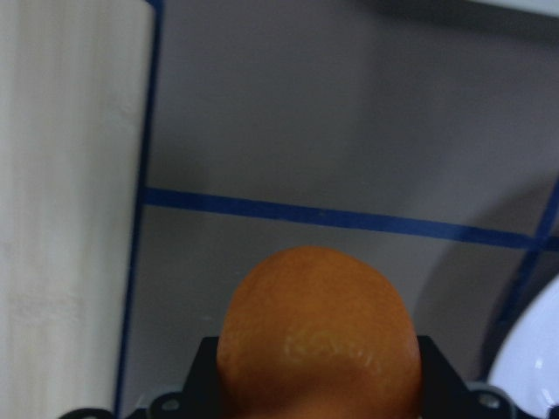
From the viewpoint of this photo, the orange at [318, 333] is 12.5 centimetres away.
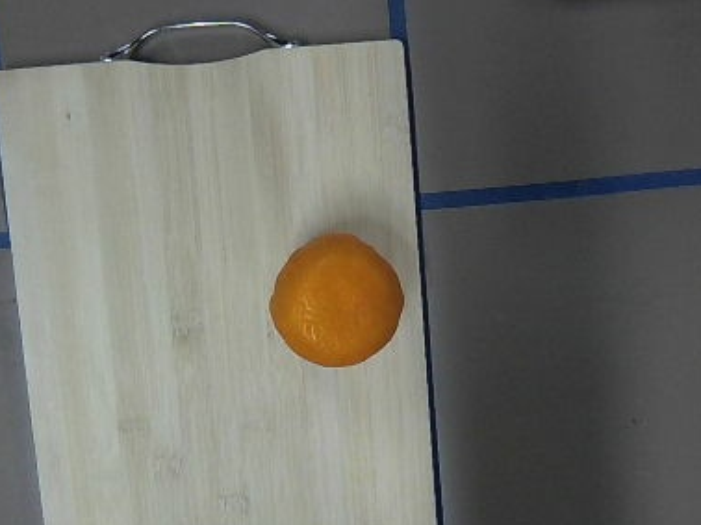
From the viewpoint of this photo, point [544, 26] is 50.5 centimetres away.
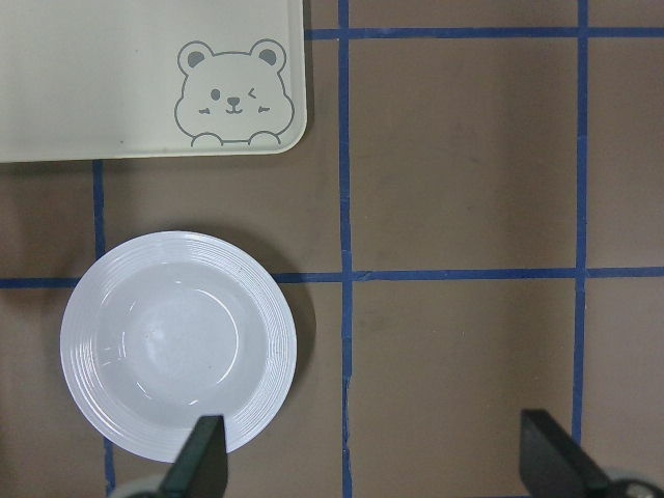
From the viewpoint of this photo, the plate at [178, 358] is 48.5 centimetres away.
